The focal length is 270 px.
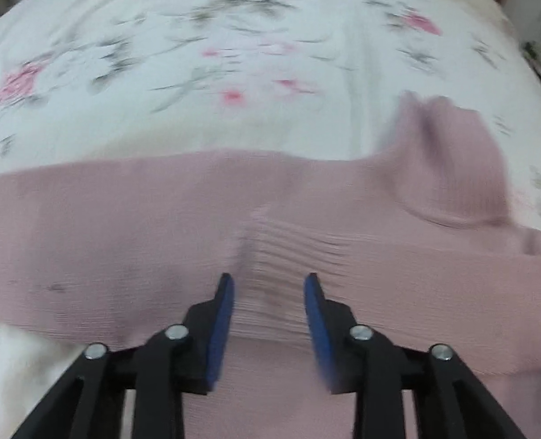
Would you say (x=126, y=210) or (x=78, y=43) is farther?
(x=78, y=43)

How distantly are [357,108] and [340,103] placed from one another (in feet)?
0.063

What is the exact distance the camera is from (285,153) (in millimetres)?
233

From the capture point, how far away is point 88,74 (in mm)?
239

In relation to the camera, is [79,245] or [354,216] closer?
[79,245]

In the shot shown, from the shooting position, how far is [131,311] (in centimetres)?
16.1

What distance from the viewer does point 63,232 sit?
6.73 inches

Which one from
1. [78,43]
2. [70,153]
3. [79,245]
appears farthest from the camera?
[78,43]

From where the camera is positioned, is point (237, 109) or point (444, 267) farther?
point (237, 109)

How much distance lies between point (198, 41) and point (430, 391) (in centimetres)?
37.6

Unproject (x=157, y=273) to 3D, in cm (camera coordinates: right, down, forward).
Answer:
(-7.8, 3.8, 17.5)

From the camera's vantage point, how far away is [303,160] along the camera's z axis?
23.3 centimetres

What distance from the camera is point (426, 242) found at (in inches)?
8.59

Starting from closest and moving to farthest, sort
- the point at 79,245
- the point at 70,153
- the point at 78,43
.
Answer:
the point at 79,245, the point at 70,153, the point at 78,43

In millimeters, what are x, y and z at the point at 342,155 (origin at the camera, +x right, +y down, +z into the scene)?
(67, -59, 242)

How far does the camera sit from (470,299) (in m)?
0.195

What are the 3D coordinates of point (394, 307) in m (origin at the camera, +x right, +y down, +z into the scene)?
(0.097, 0.069, 0.190)

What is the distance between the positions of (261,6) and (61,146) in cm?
35.3

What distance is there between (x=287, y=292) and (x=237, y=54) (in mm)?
264

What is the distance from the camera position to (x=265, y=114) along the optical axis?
0.247 meters

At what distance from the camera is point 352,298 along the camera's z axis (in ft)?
0.622

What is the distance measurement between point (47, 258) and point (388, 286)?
27.1 cm

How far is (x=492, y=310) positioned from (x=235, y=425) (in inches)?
9.76
